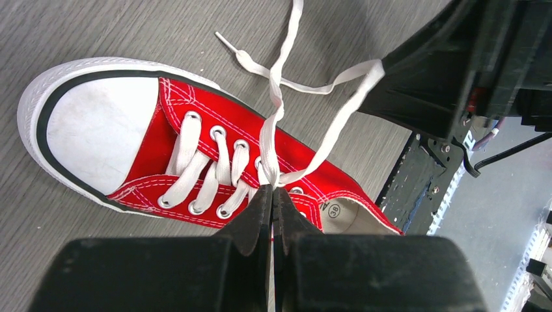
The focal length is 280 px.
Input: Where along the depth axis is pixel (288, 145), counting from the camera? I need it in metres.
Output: ~0.19 m
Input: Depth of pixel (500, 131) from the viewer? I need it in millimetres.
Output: ~426 mm
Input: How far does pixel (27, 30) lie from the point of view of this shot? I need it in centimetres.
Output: ~15 cm
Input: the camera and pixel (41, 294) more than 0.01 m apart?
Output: yes
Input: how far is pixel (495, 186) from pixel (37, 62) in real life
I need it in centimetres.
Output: ~58 cm
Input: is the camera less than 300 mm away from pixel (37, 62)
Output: yes
